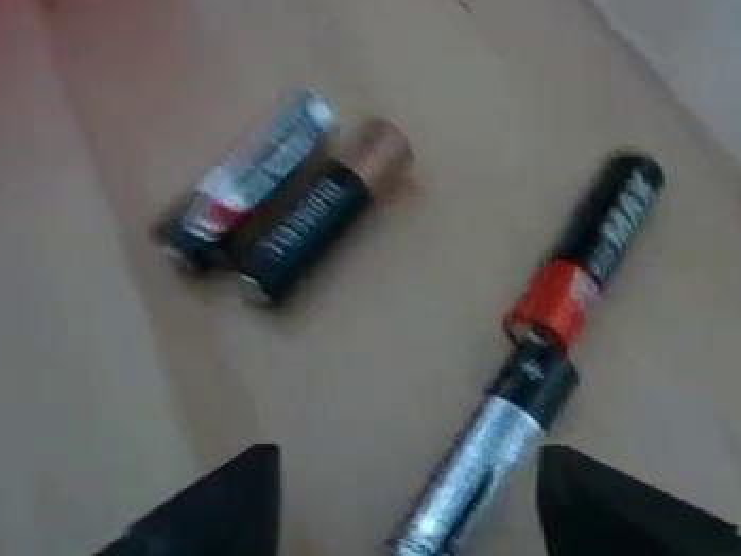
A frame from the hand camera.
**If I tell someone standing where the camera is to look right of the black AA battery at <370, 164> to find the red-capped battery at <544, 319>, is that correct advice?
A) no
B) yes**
B)

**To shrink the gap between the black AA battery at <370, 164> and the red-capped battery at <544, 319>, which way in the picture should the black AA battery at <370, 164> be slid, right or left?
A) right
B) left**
A)

